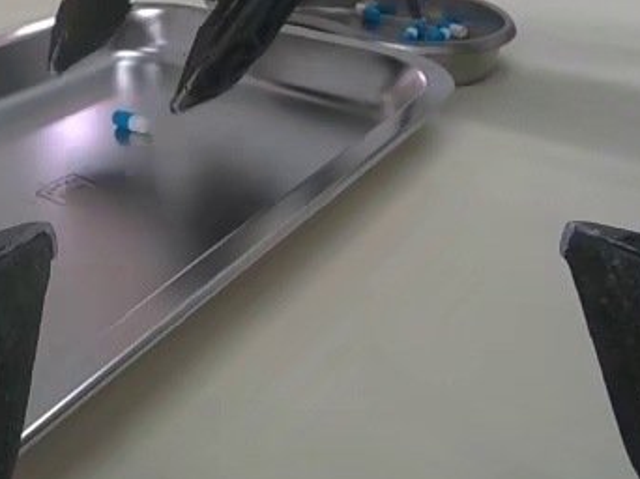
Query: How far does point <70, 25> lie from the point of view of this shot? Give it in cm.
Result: I'd say 29.5cm.
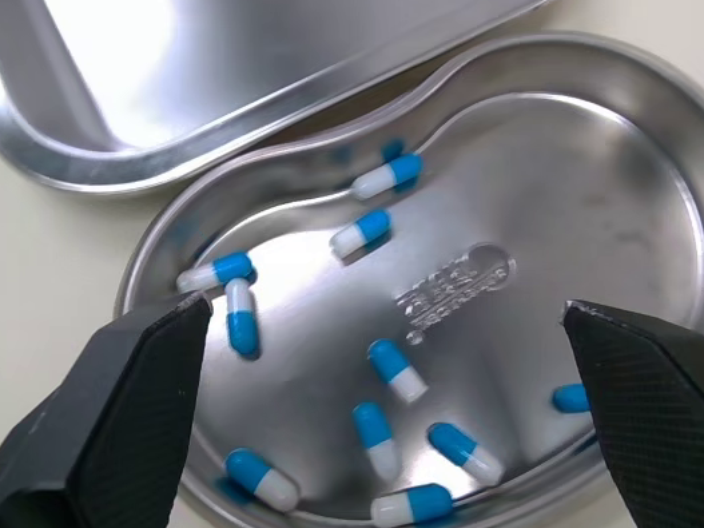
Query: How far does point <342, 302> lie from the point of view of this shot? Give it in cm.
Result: I'd say 15.2cm.
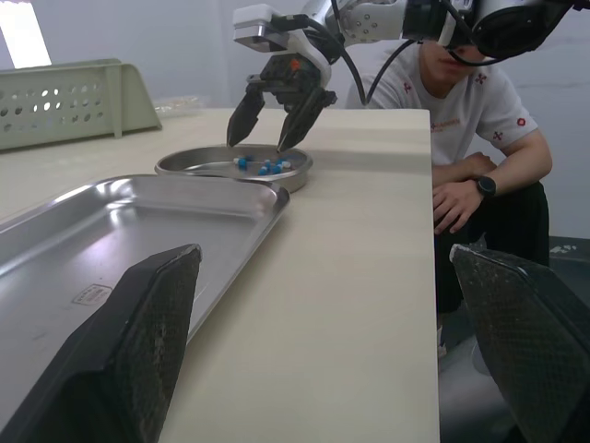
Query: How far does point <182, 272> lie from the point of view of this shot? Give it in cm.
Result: I'd say 8.6cm.
